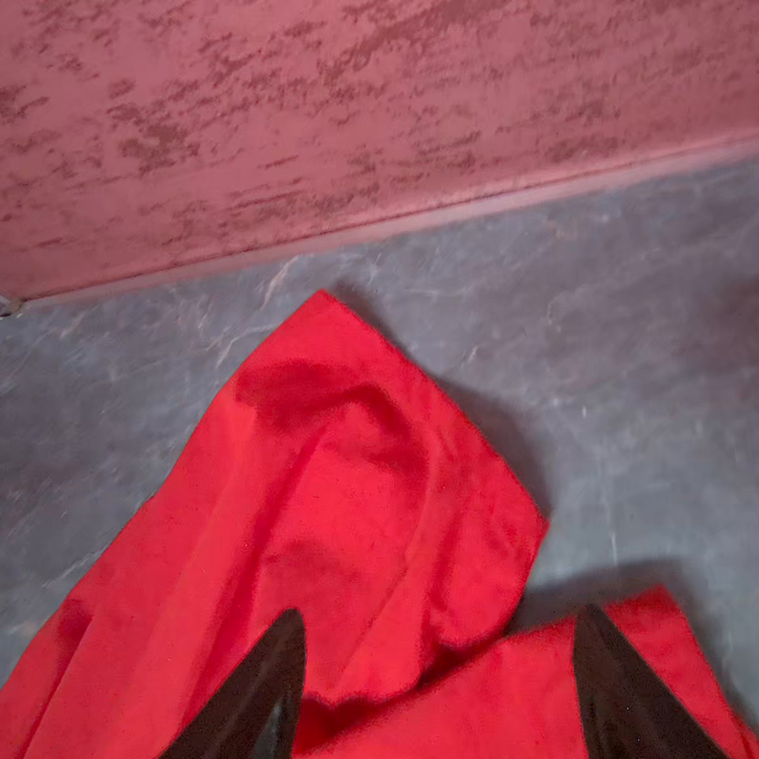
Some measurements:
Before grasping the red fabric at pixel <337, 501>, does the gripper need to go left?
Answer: yes
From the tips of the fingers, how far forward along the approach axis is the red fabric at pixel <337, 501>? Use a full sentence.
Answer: The fingertips would come level with the red fabric at pixel <337, 501> after a forward move of 6.1 inches.
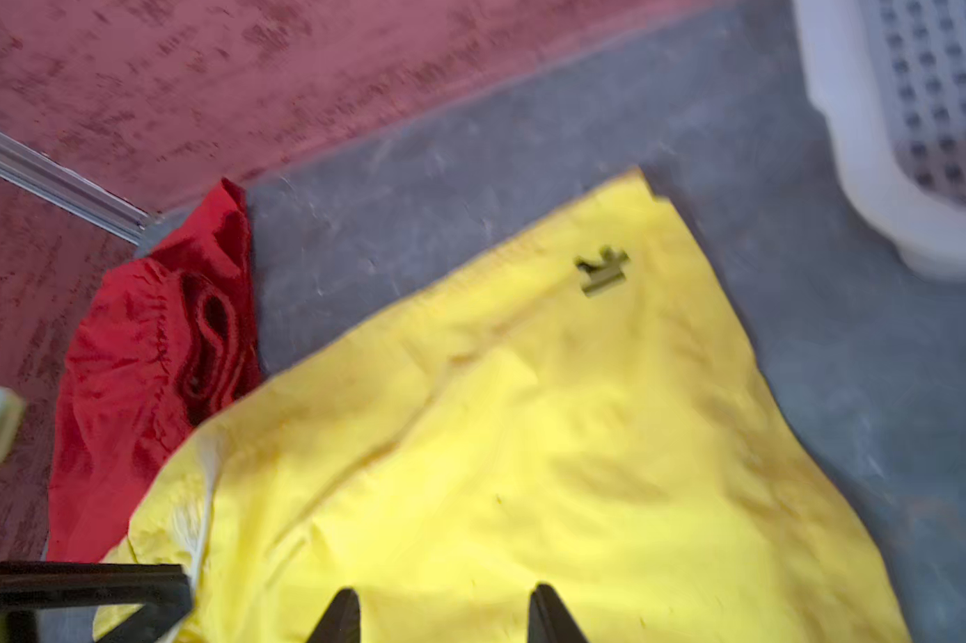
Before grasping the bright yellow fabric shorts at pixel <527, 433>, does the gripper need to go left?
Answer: no
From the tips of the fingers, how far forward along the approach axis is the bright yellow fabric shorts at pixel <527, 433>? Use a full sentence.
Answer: The fingertips would come level with the bright yellow fabric shorts at pixel <527, 433> after a forward move of 6.8 inches.
